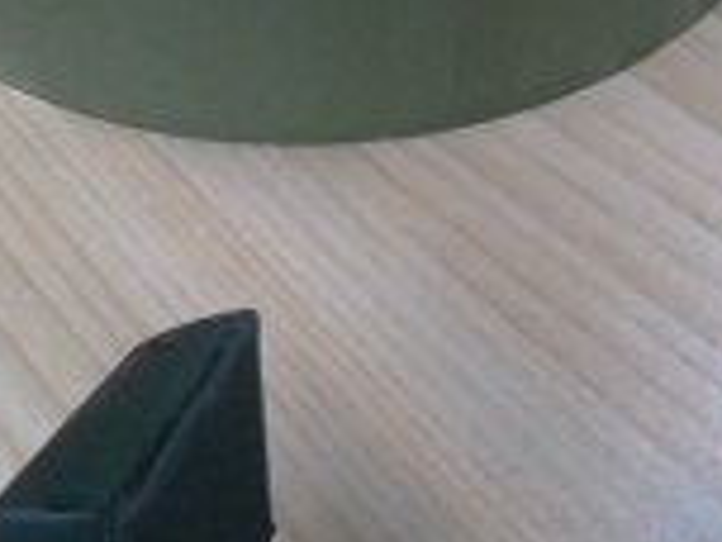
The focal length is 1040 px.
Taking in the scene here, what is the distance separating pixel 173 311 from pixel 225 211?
0.016 metres

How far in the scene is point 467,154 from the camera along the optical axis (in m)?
0.142

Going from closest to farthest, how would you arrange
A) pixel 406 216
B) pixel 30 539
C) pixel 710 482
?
pixel 30 539 → pixel 710 482 → pixel 406 216

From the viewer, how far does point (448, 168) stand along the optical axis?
14.1cm

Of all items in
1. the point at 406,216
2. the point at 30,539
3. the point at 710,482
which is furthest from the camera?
the point at 406,216

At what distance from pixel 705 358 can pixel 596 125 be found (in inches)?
1.51

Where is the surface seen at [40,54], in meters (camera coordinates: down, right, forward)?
(-0.028, -0.040, 0.140)

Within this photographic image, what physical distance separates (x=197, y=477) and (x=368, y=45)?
0.222 feet

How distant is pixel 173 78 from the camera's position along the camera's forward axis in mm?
135

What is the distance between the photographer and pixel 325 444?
0.121 meters

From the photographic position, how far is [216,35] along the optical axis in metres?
0.127

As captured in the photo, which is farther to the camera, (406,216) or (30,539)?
(406,216)

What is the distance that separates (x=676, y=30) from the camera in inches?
5.87

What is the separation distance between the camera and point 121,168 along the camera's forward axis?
14.4 cm

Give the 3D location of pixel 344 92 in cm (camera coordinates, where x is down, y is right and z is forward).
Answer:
(-2.3, -0.2, 13.5)

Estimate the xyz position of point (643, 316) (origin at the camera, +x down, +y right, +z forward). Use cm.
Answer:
(0.6, 3.6, 12.6)

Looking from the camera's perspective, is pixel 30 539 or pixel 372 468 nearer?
pixel 30 539

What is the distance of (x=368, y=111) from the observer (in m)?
0.138

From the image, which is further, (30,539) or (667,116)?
(667,116)

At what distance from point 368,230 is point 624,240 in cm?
3.4

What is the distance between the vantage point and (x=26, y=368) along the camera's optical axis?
12.9cm

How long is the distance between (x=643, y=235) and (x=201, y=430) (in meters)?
0.075
